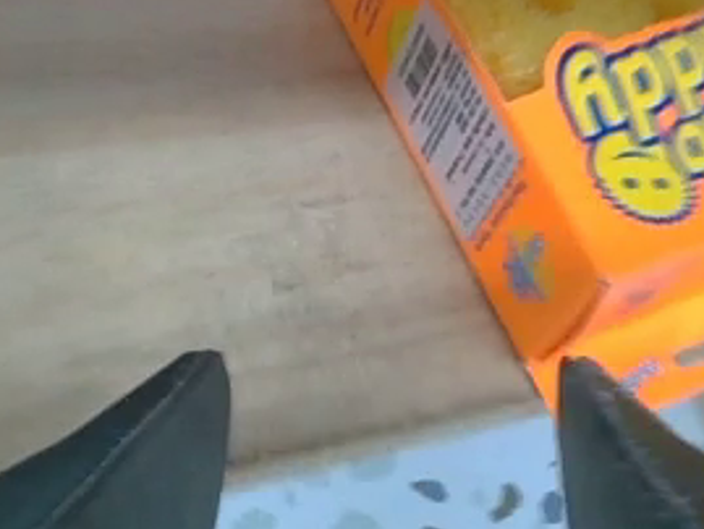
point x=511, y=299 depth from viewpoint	23.2cm
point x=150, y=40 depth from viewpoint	26.0cm
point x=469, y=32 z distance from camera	22.8cm
